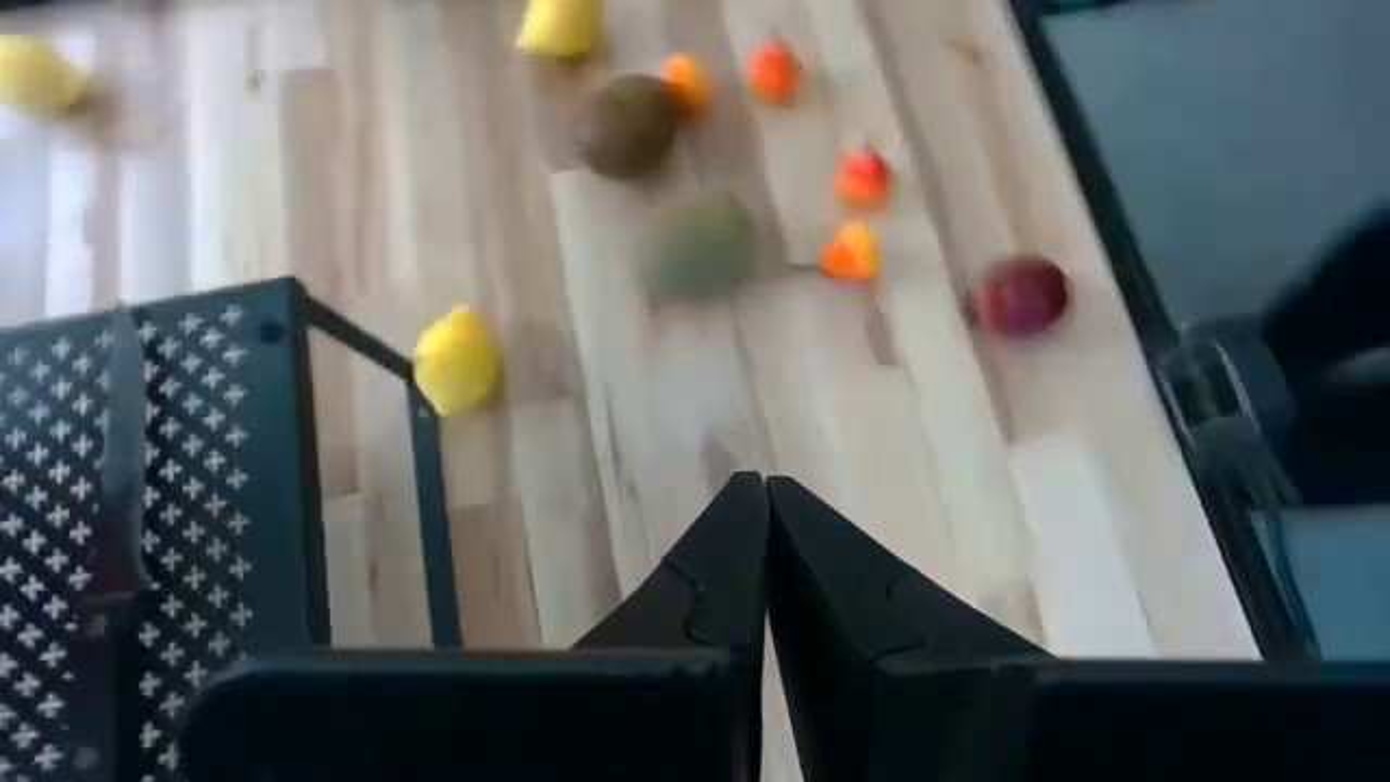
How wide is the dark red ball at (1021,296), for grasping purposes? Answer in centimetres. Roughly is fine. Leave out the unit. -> 5
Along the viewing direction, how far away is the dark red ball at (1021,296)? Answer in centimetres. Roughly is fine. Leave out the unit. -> 37
